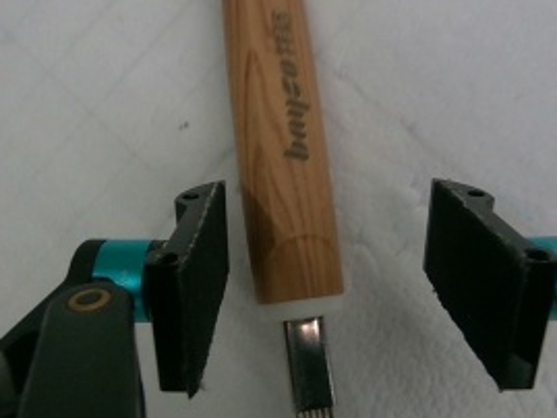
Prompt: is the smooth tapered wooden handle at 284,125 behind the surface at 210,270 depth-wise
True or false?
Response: True

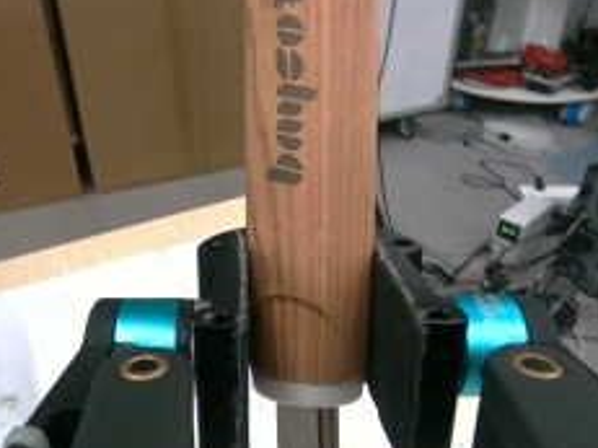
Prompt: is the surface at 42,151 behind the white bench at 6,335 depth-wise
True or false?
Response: True

